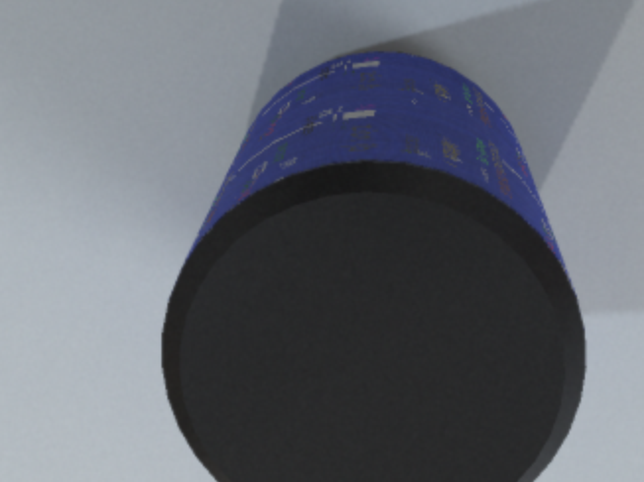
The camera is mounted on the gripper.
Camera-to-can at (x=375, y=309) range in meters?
0.204 m

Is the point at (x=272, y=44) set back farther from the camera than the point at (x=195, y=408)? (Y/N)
Y

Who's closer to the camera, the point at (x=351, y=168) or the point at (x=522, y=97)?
The point at (x=351, y=168)

